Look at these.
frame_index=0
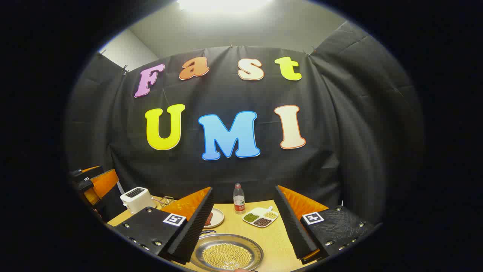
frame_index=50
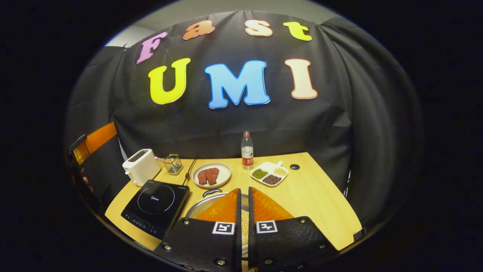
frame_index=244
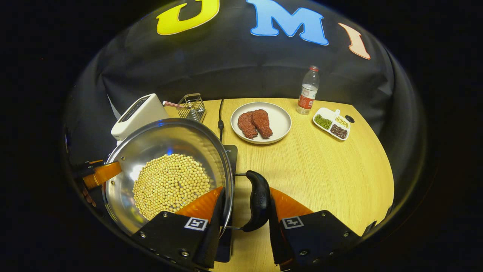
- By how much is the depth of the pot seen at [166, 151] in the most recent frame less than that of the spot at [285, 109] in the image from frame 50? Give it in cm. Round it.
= 43
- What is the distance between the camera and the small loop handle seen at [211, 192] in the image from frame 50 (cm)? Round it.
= 46
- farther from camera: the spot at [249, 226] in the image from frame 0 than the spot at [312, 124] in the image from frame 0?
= No.
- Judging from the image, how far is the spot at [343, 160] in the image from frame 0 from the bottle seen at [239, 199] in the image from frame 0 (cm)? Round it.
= 72
